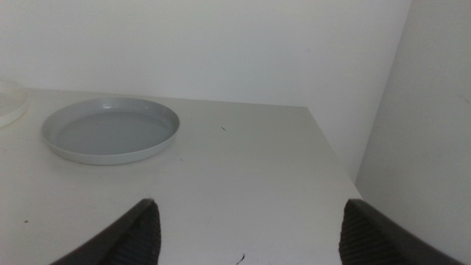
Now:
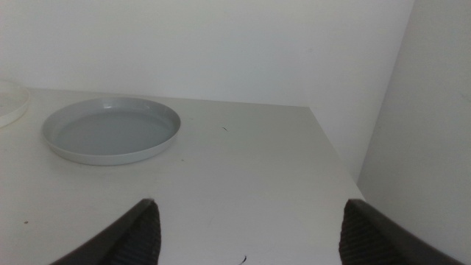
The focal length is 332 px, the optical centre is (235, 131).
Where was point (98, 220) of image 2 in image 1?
[97, 219]
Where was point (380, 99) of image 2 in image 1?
[378, 99]
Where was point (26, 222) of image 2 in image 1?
[26, 221]
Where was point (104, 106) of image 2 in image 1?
[104, 106]
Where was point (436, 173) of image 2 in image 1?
[433, 173]
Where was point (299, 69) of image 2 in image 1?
[297, 70]
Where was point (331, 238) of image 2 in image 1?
[329, 237]
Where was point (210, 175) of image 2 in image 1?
[209, 175]
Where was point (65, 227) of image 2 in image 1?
[64, 227]
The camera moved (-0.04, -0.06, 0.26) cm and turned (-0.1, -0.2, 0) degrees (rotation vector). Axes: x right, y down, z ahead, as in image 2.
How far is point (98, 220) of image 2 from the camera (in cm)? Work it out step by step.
Same point in image 1: (97, 219)
Lens distortion: small
With the camera's turn undone = (97, 219) rotated by (0.1, 0.2, 0) degrees = (98, 218)
Disparity in y = 218 - 220 = -2 px, too small to triangulate
Estimated depth ≈ 33.6 cm
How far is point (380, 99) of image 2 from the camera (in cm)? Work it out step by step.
Same point in image 1: (378, 99)
Lens distortion: small
With the camera's turn undone = (378, 99) rotated by (0.1, 0.2, 0) degrees = (379, 98)
Disparity in x = 379 - 380 = -1 px, too small to triangulate
Estimated depth ≈ 67.8 cm
